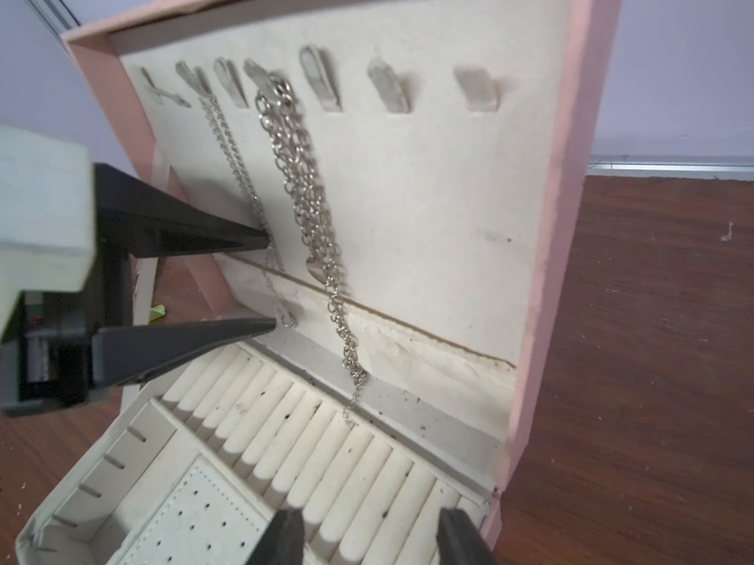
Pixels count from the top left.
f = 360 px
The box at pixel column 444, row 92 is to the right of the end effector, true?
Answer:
yes
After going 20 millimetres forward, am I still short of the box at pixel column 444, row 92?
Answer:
yes
